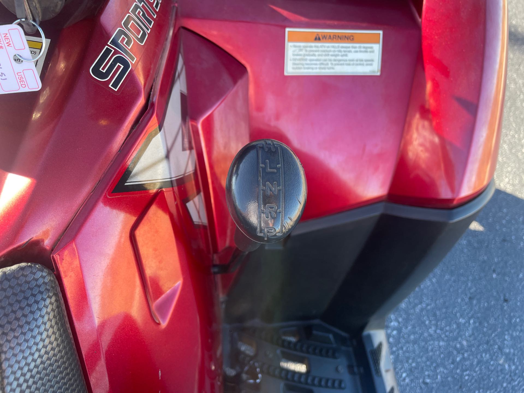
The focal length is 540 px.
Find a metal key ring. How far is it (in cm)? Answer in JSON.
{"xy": [41, 34], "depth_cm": 37.9}
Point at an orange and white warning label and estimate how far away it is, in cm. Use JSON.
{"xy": [333, 52], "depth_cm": 48.1}
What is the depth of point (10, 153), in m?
0.376
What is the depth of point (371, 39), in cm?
48.3
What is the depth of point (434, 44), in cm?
47.3
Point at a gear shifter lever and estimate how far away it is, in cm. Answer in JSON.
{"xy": [265, 190], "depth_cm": 38.6}
